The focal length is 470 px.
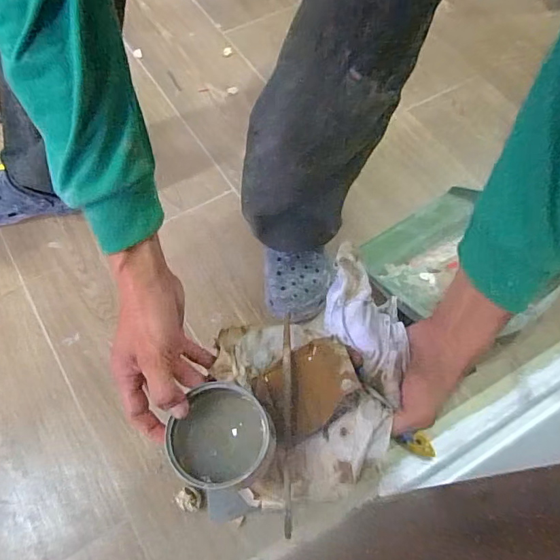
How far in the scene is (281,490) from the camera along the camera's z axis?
410mm

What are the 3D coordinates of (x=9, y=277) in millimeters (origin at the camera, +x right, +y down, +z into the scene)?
(-457, -3, 735)

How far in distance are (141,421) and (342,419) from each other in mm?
173

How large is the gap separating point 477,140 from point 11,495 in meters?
1.044

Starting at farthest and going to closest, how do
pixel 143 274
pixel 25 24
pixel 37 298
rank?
pixel 37 298 → pixel 143 274 → pixel 25 24

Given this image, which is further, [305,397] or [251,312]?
[251,312]

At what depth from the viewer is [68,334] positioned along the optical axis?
2.297 feet

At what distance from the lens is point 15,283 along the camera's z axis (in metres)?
0.732

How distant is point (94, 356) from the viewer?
2.275ft

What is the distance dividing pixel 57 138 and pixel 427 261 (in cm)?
65.8

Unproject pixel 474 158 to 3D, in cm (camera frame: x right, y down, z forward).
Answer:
(37.1, -23.3, 98.2)

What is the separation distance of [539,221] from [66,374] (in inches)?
24.69

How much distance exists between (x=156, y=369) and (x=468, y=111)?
96.0 cm

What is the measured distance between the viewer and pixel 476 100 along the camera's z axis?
1081mm

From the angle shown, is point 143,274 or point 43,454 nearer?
point 143,274

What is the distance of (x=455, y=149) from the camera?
39.43 inches

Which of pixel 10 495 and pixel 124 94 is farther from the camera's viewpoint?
pixel 10 495

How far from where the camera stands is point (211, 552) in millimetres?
588

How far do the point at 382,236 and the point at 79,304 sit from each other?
540 mm

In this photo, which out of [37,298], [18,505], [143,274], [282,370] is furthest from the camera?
[37,298]

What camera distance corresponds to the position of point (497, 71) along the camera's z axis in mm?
1136

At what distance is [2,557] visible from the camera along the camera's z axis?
1.793 ft

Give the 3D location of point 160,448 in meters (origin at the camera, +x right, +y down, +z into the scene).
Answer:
(-0.172, 0.242, 0.632)
